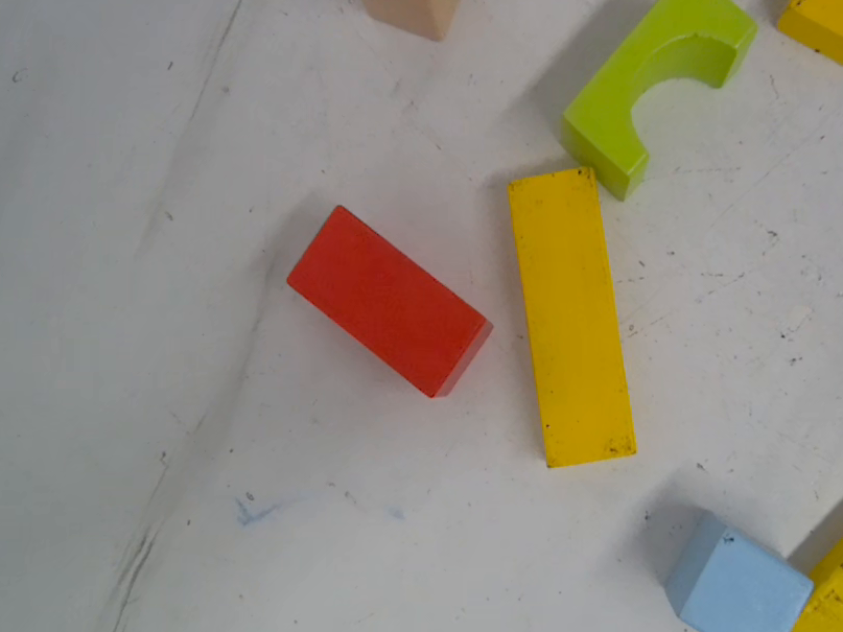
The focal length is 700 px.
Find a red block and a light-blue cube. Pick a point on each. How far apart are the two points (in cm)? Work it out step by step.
Red block: pixel (358, 280), depth ~ 22.1 cm
Light-blue cube: pixel (734, 588), depth ~ 20.8 cm
Offset across the image ~ 14.3 cm
Depth offset = 22.1 - 20.8 = 1.3 cm
Distance = sqrt(offset across the image**2 + depth offset**2) = sqrt(14.3**2 + 1.3**2) = 14.4 cm
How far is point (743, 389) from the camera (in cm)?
24.1
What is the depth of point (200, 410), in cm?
25.1
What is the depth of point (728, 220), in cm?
24.5
